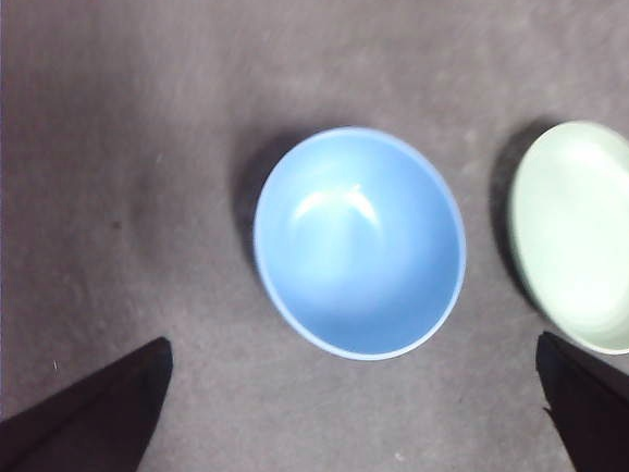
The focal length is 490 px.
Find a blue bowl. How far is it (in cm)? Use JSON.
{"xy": [361, 250], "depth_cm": 34.3}
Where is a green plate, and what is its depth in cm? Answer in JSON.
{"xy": [593, 234], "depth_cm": 44.8}
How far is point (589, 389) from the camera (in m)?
0.096
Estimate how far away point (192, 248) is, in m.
0.297
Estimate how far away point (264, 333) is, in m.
0.307
